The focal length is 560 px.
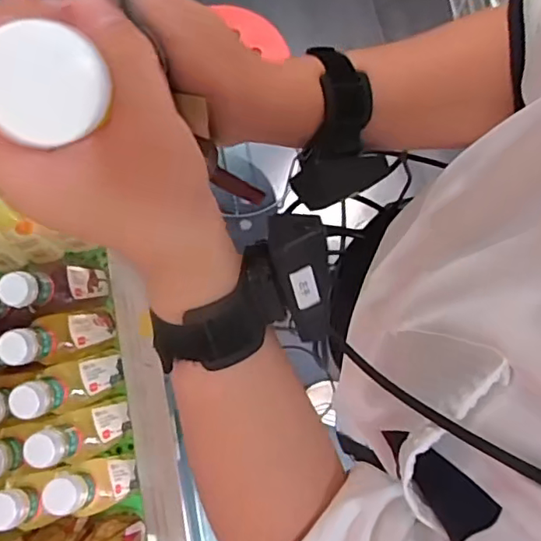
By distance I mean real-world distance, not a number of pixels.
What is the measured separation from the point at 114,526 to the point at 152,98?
27.54 inches

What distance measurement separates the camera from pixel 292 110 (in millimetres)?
362

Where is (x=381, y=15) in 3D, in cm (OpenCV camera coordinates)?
(37.2, -85.8, 187.5)

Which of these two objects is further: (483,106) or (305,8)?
(305,8)

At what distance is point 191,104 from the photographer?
33.8 cm

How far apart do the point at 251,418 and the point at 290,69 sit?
22.2 cm

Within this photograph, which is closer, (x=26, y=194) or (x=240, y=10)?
(x=26, y=194)

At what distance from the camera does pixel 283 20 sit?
189.3 cm

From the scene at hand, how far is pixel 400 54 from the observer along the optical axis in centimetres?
38.8

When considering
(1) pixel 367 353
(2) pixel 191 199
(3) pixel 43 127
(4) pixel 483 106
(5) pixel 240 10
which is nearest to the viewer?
(3) pixel 43 127

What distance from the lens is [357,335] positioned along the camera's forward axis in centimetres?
45.0

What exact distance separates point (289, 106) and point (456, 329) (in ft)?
0.571

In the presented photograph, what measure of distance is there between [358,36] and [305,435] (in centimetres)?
181.0

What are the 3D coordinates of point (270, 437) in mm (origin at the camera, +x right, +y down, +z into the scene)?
(0, 103, 344)

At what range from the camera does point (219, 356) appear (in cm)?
27.4

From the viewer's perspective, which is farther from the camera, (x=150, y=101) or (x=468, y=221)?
(x=468, y=221)

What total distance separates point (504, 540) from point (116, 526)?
65.4 centimetres

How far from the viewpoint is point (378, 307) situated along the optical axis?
0.432 m

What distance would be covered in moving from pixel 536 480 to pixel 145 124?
0.205m

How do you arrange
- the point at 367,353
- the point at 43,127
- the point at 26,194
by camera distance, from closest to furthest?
the point at 43,127 < the point at 26,194 < the point at 367,353

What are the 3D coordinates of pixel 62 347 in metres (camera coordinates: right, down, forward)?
(-0.270, 0.100, 0.729)

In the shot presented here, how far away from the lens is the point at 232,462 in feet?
1.096

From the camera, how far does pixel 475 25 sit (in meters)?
0.395
